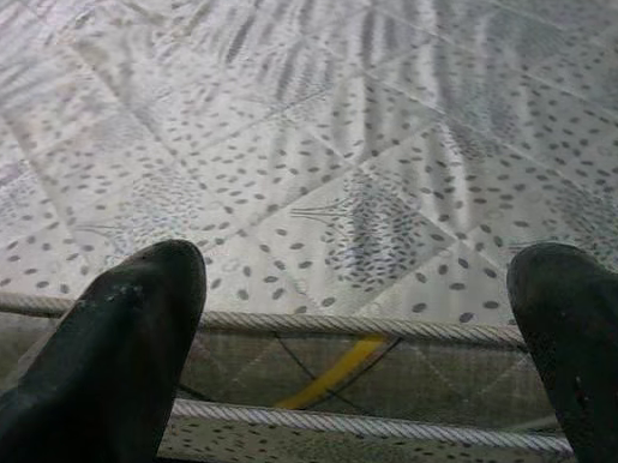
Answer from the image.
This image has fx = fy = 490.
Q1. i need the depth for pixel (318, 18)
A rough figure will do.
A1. Approximately 54cm.

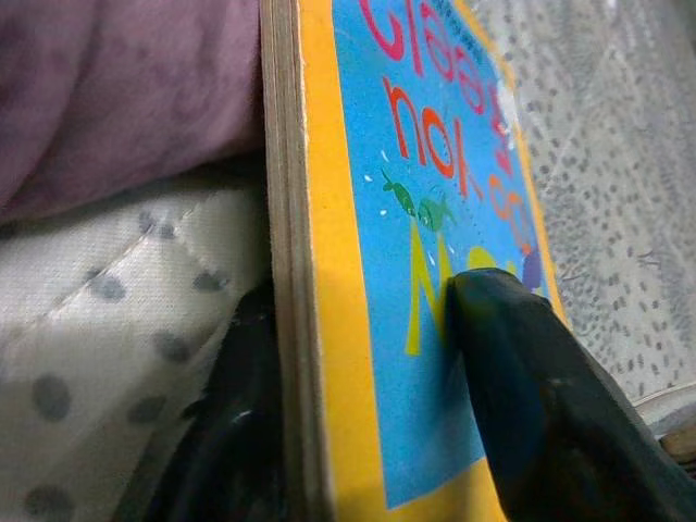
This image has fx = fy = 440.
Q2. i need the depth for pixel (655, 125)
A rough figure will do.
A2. Approximately 33cm.

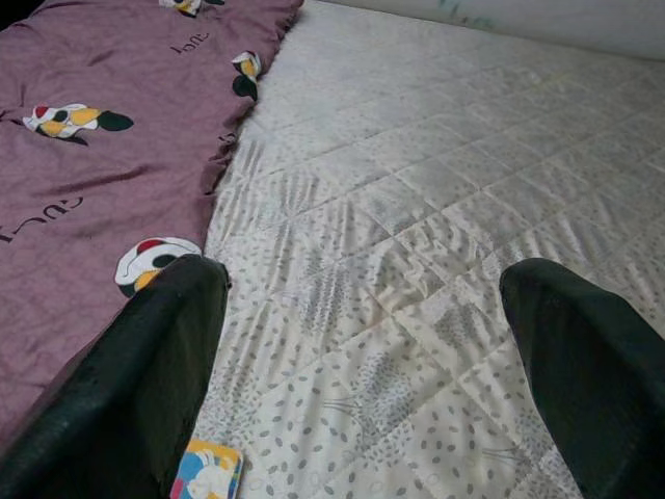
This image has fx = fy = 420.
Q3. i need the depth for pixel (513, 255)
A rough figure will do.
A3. Approximately 56cm.

